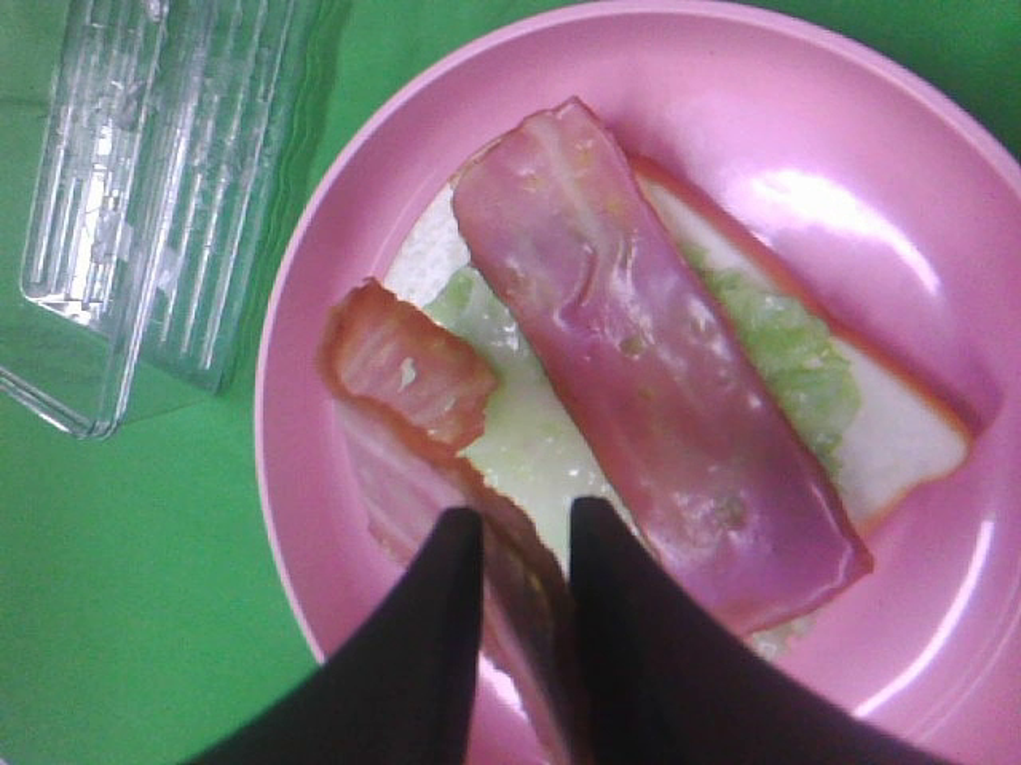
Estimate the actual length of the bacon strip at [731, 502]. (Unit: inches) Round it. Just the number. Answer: 5
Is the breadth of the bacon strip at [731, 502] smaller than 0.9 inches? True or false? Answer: false
